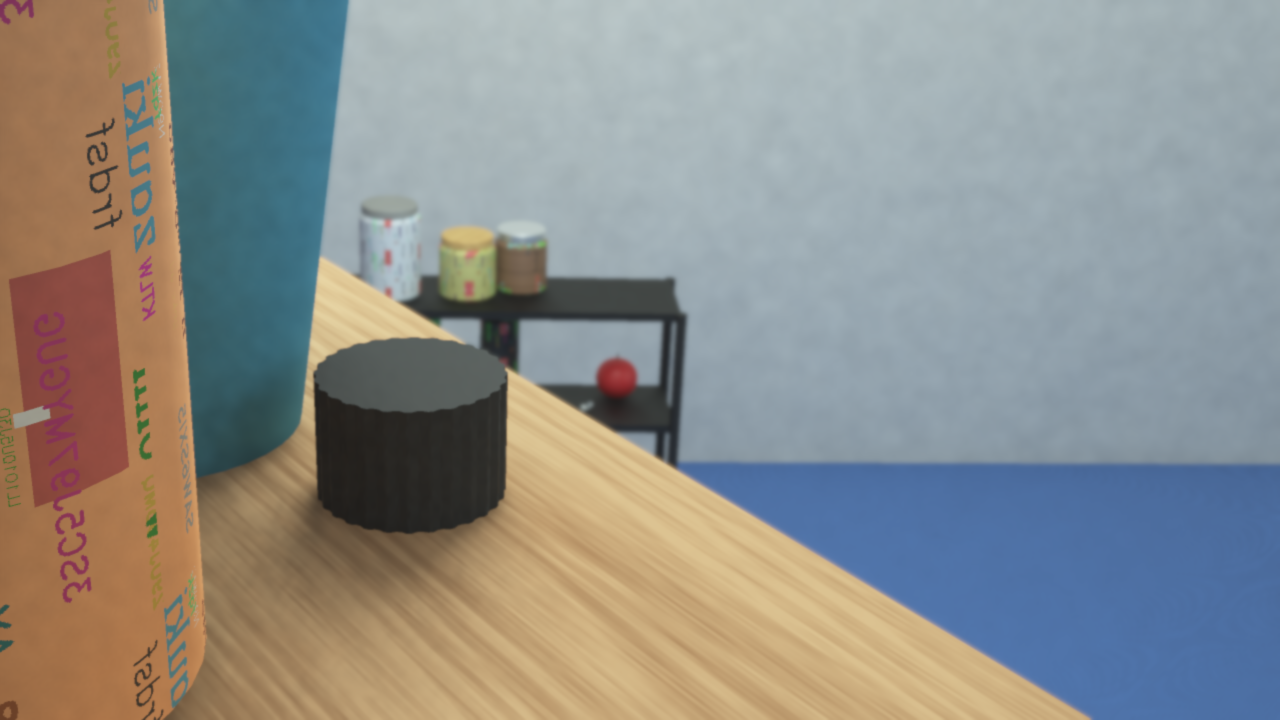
> what is distance of point 67,96 to the camera
[1] 37.6 centimeters
[2] 54.3 centimeters
[3] 18.1 centimeters
[4] 26.1 centimeters
3
> Distance of the cap near 410,434 from the lens?
[1] 46.8 centimeters
[2] 28.1 centimeters
2
> Who is nearer to the camera, point 555,515 or point 14,231?
[1] point 555,515
[2] point 14,231
2
> Say how far the cap near 410,434 is from point 14,231.
[1] 20.9 centimeters
[2] 5.7 centimeters
[3] 39.8 centimeters
[4] 10.9 centimeters
4
> Please estimate how far point 555,515 lies from point 298,345.
[1] 2.6 centimeters
[2] 4.1 centimeters
[3] 6.5 centimeters
[4] 1.7 centimeters
3
> In this picture, how far from the camera is point 261,345?
[1] 20.4 centimeters
[2] 30.2 centimeters
[3] 44.7 centimeters
[4] 13.8 centimeters
2
